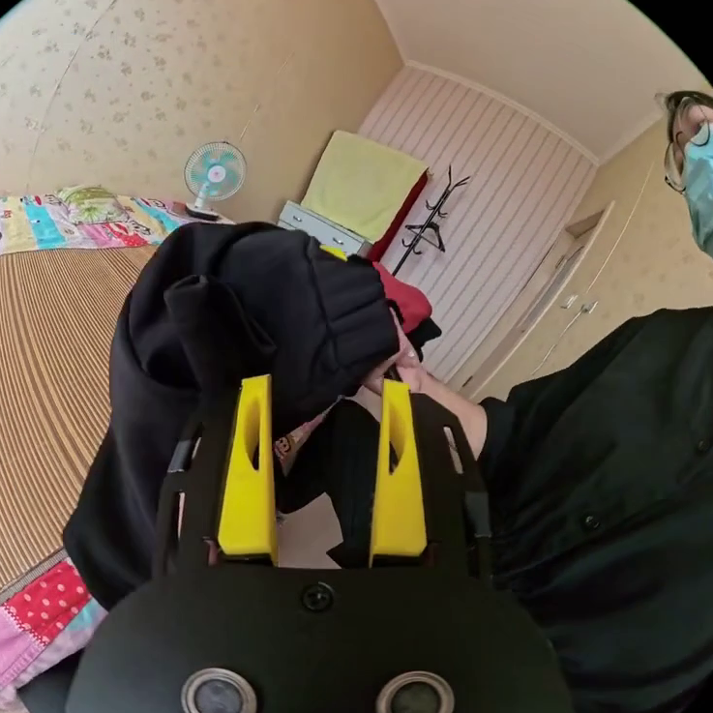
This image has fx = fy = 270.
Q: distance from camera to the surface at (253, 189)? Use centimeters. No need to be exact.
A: Roughly 204 centimeters.
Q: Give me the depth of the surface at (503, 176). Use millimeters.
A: Around 2198 millimeters.
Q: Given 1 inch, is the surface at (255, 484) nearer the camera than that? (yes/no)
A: no
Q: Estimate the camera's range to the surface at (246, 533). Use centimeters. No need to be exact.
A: It's roughly 6 centimeters from the lens.
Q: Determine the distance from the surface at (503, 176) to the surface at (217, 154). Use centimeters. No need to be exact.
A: Looks like 252 centimeters.
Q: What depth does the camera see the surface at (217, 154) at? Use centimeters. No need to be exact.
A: The camera is 128 centimeters from the surface at (217, 154).
